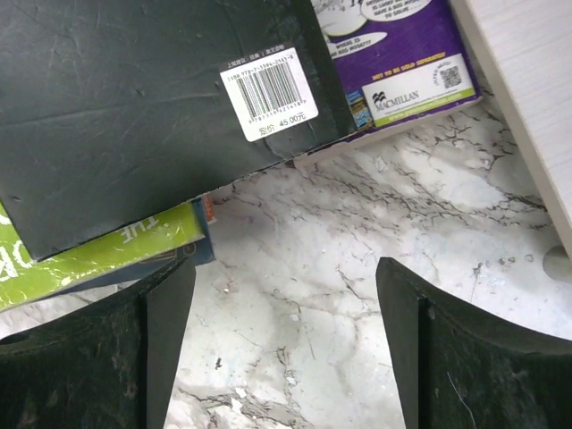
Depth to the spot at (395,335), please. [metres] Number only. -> 0.120
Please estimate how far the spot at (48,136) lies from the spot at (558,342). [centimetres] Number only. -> 18.2
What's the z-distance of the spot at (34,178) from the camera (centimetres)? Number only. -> 16.0
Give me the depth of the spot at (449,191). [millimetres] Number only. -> 265
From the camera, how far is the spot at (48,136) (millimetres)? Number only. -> 161
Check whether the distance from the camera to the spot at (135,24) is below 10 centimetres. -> no
